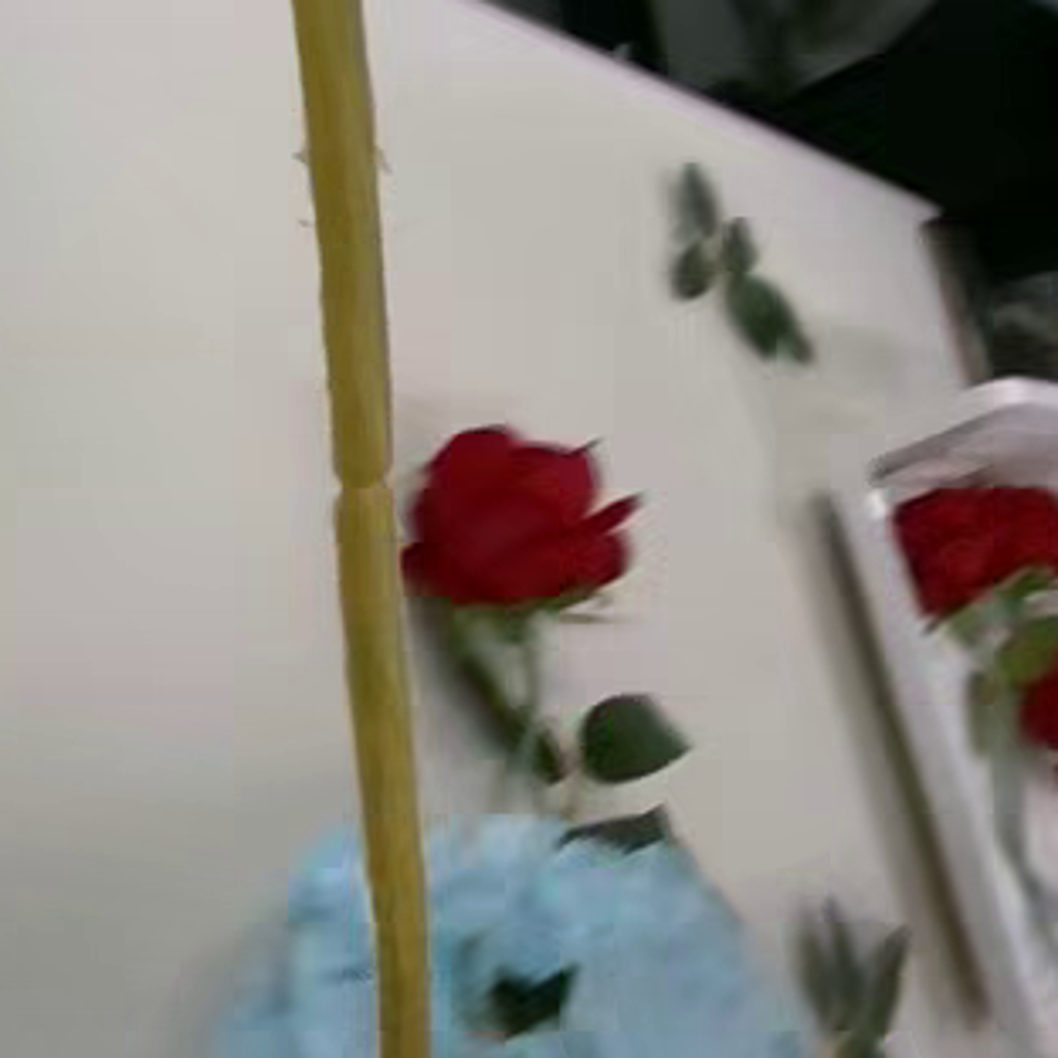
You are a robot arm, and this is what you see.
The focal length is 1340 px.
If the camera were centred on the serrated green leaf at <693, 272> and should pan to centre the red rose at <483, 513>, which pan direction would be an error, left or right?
right
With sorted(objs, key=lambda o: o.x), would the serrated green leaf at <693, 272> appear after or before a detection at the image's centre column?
after
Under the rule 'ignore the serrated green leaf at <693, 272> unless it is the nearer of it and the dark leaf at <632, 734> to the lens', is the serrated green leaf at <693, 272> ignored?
yes
